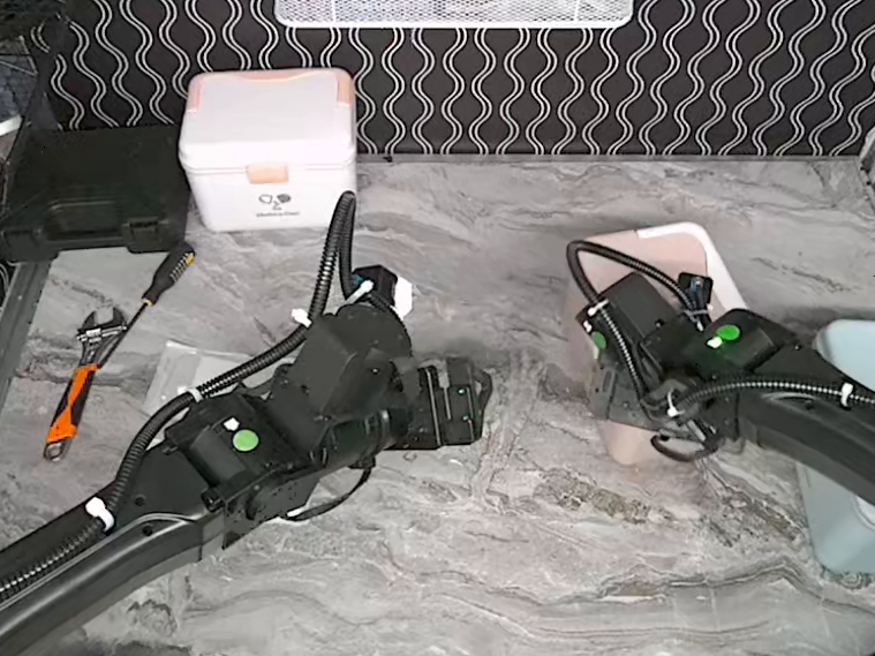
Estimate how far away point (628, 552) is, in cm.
88.5
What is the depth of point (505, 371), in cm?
102.0
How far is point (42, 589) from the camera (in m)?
0.45
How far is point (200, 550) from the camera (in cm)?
51.0
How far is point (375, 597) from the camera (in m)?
0.85
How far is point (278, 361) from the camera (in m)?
0.58
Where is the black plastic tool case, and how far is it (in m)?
(61, 196), 1.106 m
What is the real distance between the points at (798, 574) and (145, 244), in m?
0.84
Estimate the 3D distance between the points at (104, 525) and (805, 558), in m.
0.71
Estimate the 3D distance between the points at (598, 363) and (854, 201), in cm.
61.1
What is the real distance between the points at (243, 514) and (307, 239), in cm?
64.0
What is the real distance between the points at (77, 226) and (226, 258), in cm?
19.2
